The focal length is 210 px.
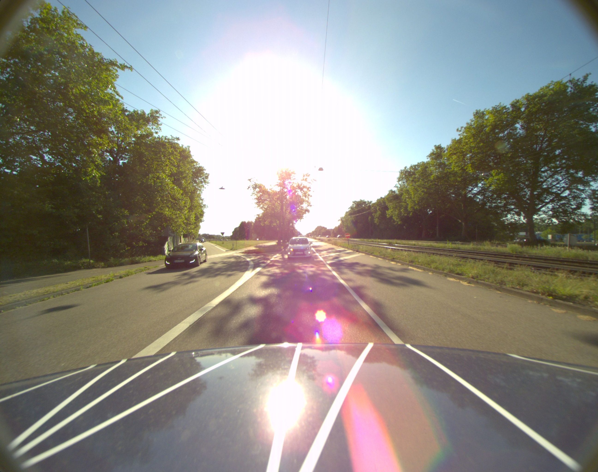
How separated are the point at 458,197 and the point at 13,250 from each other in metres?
49.2

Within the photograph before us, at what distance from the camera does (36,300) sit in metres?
6.00

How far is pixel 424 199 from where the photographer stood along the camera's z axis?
4293cm

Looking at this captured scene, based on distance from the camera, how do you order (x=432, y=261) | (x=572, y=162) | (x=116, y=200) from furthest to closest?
(x=572, y=162) → (x=116, y=200) → (x=432, y=261)

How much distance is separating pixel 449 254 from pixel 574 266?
6.01m

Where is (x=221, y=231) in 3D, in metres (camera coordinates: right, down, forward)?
(-20.41, -1.67, 54.68)

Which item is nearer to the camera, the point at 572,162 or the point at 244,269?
the point at 244,269

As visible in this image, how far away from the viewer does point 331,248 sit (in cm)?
2505

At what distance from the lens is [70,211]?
42.6ft

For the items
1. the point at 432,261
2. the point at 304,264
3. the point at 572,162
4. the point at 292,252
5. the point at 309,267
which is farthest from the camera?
the point at 572,162

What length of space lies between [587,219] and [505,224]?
28.6ft

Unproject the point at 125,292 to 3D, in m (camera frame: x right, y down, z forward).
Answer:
(-6.01, 1.86, 7.23)

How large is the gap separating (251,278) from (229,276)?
1.46 metres

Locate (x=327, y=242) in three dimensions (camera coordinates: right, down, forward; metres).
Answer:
(5.30, 0.77, 40.88)

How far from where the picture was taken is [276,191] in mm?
28732

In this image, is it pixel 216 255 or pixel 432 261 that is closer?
pixel 432 261

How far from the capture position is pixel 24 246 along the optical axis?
1173 centimetres

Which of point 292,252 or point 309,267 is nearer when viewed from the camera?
point 309,267

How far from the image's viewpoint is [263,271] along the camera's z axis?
10349mm

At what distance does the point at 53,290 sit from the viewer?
750 cm

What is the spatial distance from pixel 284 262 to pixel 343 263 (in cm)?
374

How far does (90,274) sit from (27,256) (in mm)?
3383

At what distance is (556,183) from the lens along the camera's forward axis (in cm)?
2750
